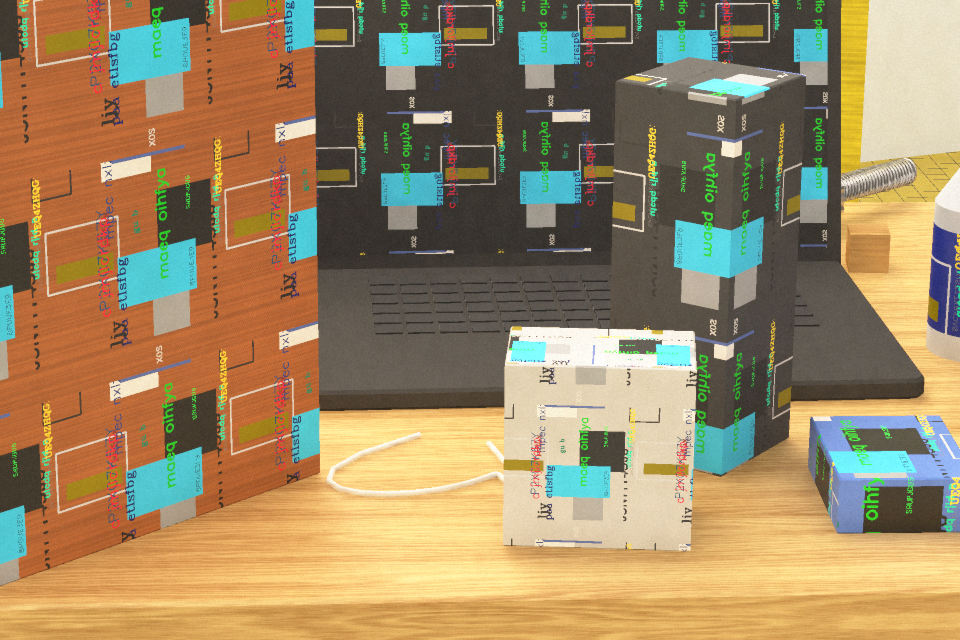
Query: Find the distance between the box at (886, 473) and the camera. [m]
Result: 1.24
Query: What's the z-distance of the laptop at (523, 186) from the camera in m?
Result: 1.61
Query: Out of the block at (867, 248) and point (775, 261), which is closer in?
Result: point (775, 261)
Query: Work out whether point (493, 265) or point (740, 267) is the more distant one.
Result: point (493, 265)
